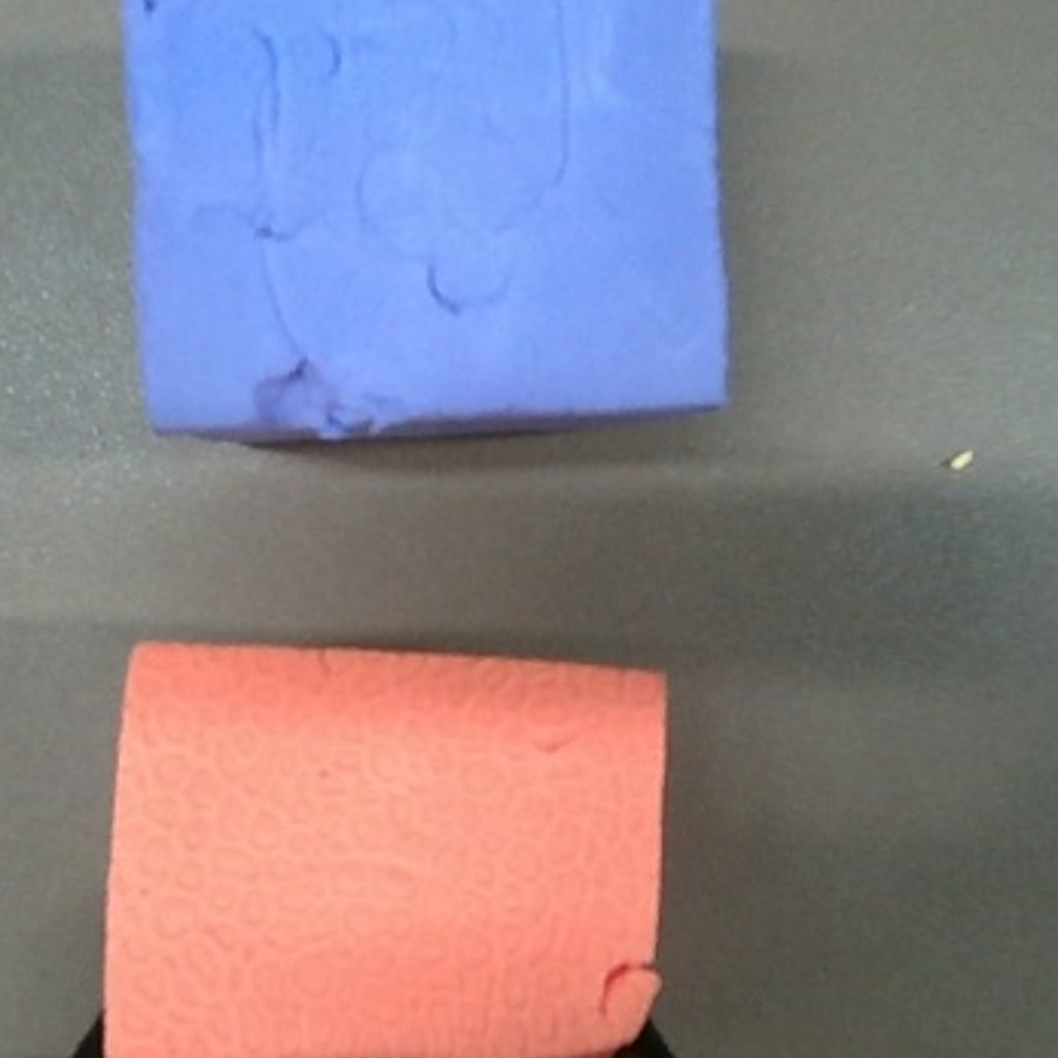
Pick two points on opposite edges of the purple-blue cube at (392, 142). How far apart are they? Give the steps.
Physical span ≈ 6.1 cm
Edges: (132, 154), (713, 128)
Span in pixels = √((713 - 132)² + (154 - 128)²) = 582 px
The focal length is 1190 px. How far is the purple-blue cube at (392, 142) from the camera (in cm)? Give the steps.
Distance = focal length × physical span / span in pixels = 1190 × 6.1 / 582 = 12.5 cm
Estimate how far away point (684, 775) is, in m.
0.19
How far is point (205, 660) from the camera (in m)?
0.13
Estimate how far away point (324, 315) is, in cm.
12.6
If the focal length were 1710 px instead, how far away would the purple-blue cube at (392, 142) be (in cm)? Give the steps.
Distance = focal length × physical span / span in pixels = 1710 × 6.1 / 582 = 17.9 cm
